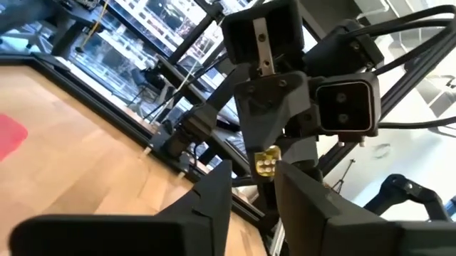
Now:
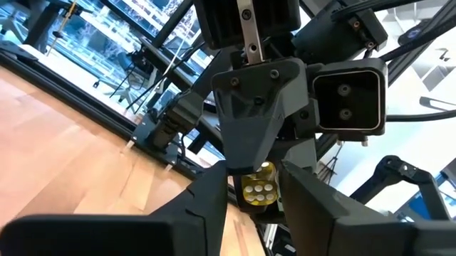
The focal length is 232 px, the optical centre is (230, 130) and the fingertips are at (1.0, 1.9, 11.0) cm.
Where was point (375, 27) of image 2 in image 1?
[372, 49]
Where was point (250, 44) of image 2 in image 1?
[264, 60]
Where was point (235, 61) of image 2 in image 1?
[252, 73]
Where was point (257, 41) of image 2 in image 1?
[270, 58]
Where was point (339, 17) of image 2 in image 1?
[342, 40]
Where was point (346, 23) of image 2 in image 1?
[348, 45]
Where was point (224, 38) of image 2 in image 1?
[244, 55]
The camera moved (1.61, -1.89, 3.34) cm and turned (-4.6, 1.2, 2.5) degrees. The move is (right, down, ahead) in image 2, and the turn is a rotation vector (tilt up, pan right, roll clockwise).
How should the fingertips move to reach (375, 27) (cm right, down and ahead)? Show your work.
Same point in image 1: (372, 49)
Lens distortion: small
Corrected for the turn = (372, 49) rotated by (4.6, -1.2, -2.5) degrees = (366, 22)
Shift in x = 366 - 375 = -9 px, too small to triangulate
Estimated depth ≈ 21.4 cm
Right of the camera ≈ 13.7 cm
Down from the camera ≈ -9.7 cm
From the fingertips = (right, down, depth) - fingertips = (13.7, -9.7, 21.4) - (1.0, 1.9, 11.0) = (12.7, -11.6, 10.4) cm
Is that point where the fingertips would close? no
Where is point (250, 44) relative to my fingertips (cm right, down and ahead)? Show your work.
Same point in image 1: (264, 60)
Lens distortion: small
Corrected for the turn = (264, 60) rotated by (4.6, -1.2, -2.5) degrees = (256, 38)
Shift in x = 256 - 250 = 6 px, too small to triangulate
Estimated depth ≈ 15.7 cm
Right of the camera = (x - centre x) · depth / focal length = (250 - 230) · 15.7 / 232 = 1.4 cm
Down from the camera = (y - centre y) · depth / focal length = (44 - 130) · 15.7 / 232 = -5.8 cm
From the fingertips = (right, down, depth) - fingertips = (1.4, -5.8, 15.7) - (1.0, 1.9, 11.0) = (0.4, -7.7, 4.7) cm
Is that point where the fingertips would close? no
